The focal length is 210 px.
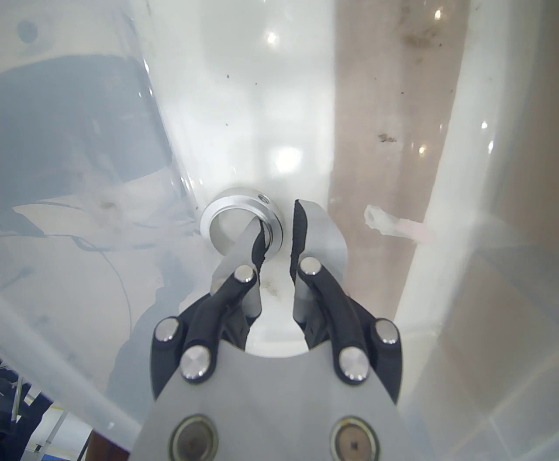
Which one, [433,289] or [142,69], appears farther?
[433,289]

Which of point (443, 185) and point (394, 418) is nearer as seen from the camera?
point (394, 418)

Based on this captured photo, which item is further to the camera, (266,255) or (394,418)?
(266,255)

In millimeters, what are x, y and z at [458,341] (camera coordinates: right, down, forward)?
(136, 91, 150)

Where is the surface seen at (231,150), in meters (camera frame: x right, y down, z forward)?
(-0.025, -0.038, 0.110)

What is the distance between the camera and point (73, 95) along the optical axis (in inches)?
3.95

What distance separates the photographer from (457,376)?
6.02 inches

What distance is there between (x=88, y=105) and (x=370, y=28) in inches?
5.59

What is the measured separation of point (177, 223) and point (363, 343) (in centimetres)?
12.1

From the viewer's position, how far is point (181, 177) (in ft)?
0.387

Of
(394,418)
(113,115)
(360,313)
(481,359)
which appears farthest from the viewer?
(481,359)

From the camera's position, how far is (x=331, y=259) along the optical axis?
9.1 cm

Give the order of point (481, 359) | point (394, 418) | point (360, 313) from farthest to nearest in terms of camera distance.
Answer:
point (481, 359) → point (360, 313) → point (394, 418)

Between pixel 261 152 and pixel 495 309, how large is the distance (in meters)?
0.168

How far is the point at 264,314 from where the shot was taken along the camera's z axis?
16.8 centimetres

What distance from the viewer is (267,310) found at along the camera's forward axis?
6.52 inches

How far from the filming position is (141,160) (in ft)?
0.378

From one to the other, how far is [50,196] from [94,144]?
58 mm

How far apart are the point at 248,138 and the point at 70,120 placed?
10.2 cm

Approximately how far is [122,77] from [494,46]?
0.173 m

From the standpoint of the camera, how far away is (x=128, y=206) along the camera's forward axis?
5.15 inches

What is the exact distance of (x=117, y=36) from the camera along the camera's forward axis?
0.284 ft

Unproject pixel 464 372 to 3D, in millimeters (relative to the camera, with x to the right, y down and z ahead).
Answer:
(138, 111, 143)
